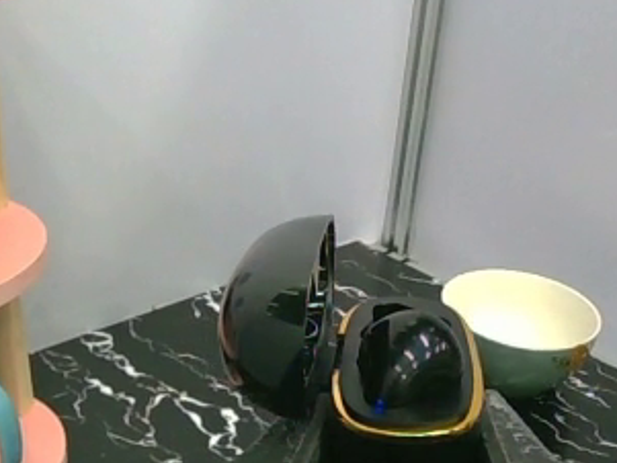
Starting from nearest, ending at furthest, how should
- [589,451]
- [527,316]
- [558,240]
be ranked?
[589,451] → [527,316] → [558,240]

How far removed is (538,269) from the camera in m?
0.92

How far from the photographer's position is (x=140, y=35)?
717mm

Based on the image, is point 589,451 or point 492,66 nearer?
point 589,451

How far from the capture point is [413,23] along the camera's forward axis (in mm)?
951

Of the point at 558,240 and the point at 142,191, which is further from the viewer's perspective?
the point at 558,240

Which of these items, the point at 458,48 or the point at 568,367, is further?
the point at 458,48

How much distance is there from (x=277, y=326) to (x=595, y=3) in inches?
31.23

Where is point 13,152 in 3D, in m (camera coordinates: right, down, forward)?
(-0.232, -0.061, 0.676)

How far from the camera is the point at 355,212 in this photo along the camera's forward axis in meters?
1.02

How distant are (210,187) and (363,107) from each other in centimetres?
22.8

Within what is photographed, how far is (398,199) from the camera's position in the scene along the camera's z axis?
1043 mm

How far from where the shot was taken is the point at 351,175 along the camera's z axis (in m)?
0.99

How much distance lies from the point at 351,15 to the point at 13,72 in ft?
1.22

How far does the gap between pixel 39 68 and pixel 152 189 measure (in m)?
0.16

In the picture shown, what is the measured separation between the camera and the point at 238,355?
0.11m

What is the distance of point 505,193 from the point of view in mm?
932

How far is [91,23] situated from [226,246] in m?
0.28

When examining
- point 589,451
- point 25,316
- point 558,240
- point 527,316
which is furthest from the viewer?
point 558,240

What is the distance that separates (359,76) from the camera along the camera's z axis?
0.93m

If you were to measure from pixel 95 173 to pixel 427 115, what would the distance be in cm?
42.8

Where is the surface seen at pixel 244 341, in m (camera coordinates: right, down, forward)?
(-0.008, 0.015, 0.109)

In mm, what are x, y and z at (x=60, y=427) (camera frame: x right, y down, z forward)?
(-186, 149, 619)
